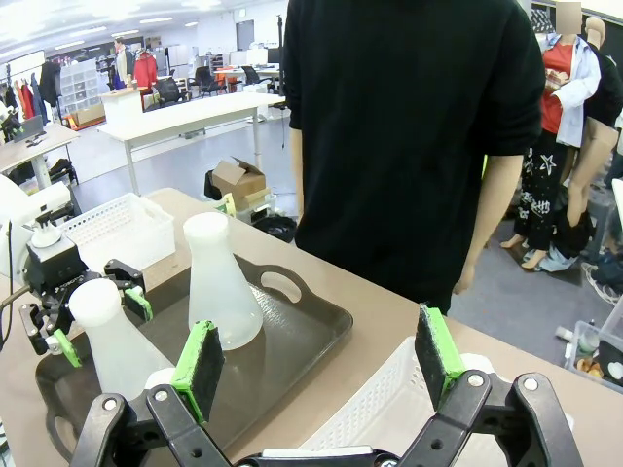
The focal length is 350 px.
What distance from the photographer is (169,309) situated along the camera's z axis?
20.30 inches

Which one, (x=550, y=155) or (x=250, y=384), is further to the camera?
(x=550, y=155)

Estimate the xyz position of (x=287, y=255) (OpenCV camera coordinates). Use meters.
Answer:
(-0.045, 0.024, 0.642)

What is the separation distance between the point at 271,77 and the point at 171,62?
1.76m

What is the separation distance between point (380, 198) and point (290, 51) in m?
0.30

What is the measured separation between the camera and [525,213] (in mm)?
1779

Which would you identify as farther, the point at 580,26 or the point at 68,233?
the point at 580,26

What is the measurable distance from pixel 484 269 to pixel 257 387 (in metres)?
1.71

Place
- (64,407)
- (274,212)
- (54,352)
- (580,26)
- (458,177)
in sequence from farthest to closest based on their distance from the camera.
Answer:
(274,212), (580,26), (458,177), (64,407), (54,352)

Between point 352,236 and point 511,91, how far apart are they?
0.34 m

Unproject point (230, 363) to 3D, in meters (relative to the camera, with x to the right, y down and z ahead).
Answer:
(-0.107, 0.158, 0.433)

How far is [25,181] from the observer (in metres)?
2.98

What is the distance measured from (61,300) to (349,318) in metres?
0.36

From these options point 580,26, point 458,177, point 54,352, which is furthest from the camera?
point 580,26

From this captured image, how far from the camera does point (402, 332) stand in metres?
0.48

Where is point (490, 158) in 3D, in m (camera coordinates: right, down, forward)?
(0.279, -0.132, 0.496)

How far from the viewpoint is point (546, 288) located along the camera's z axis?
1.59m

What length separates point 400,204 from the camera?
1.697 feet

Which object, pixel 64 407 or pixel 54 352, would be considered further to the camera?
pixel 64 407

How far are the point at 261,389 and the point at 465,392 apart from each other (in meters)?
0.36

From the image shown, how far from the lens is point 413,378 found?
396 mm

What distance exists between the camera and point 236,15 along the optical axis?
5039mm

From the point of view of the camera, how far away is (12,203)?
0.28 metres
